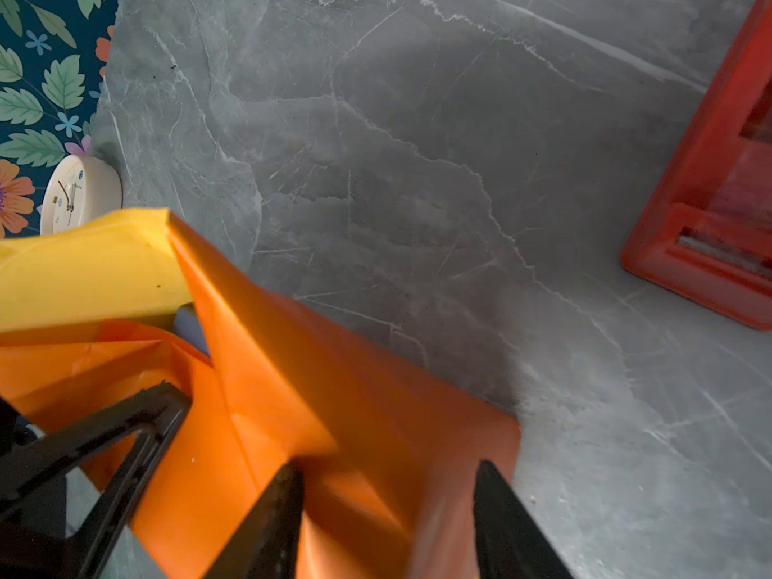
Query: If I want the jaws centered on the red tape dispenser @ (763, 189) vertically in the wrist view, how far up or down do I go (m)?
Result: Estimate: 0.053 metres up.
Query: Would a 0.09 metres advance of the TCP along its approach vector fall short of the red tape dispenser @ (763, 189)? (Y/N)
Result: N
Query: How far must I translate sideways so my jaws align with the red tape dispenser @ (763, 189) (m)?
Result: Best guess: 0.128 metres right.
